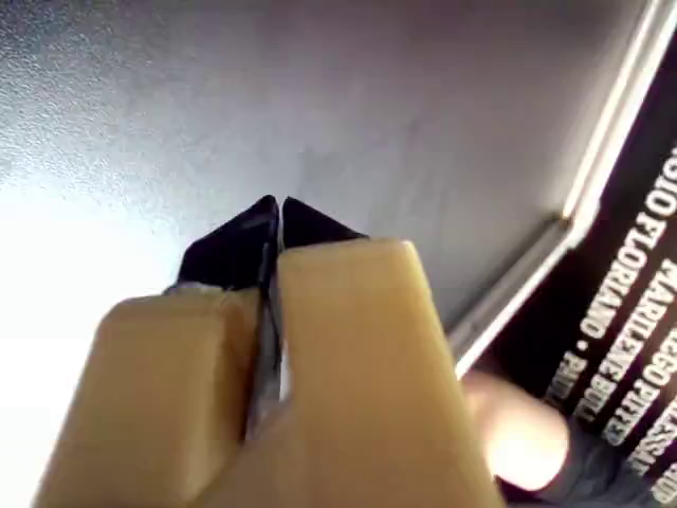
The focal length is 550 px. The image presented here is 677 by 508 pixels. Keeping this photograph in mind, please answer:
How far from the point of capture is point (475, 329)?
0.45m

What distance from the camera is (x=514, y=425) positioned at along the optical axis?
1.859ft

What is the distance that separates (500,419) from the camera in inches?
22.20

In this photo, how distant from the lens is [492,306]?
458 mm

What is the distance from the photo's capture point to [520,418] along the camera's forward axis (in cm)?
57.0
